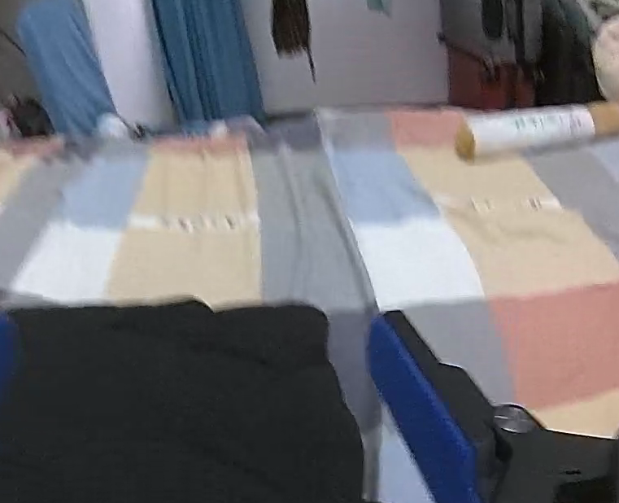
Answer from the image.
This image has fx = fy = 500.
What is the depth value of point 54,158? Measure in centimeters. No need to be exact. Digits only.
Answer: 102
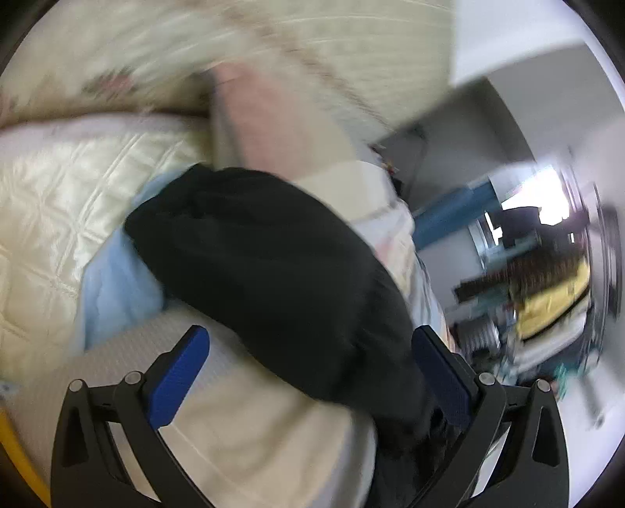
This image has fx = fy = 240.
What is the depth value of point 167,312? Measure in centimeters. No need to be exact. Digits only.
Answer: 13
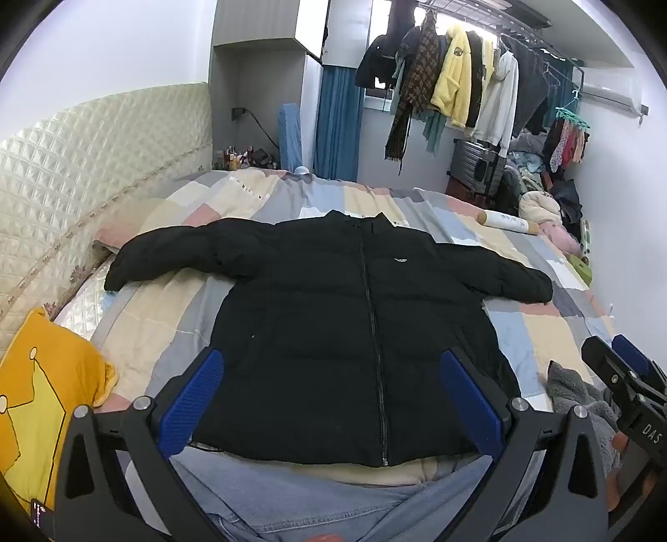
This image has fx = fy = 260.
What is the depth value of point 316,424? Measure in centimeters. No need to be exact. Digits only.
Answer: 29
